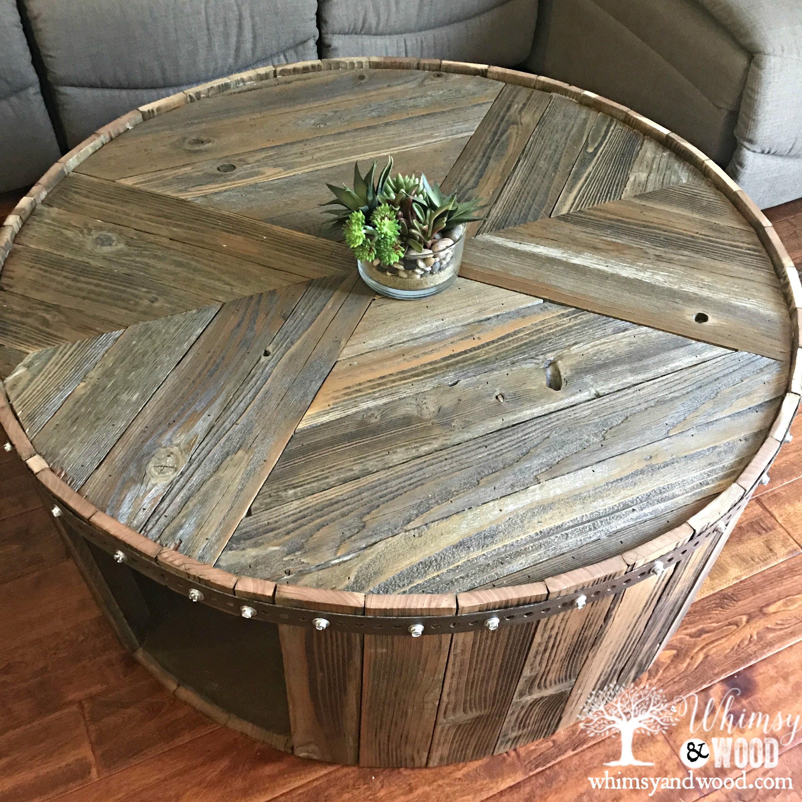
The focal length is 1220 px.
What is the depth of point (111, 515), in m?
1.576
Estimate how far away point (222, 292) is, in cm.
184.0
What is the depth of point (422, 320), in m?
1.814
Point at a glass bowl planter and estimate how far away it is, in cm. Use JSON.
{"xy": [419, 269], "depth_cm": 179.0}
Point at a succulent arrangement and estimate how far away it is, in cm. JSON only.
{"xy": [399, 221], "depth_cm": 173.6}
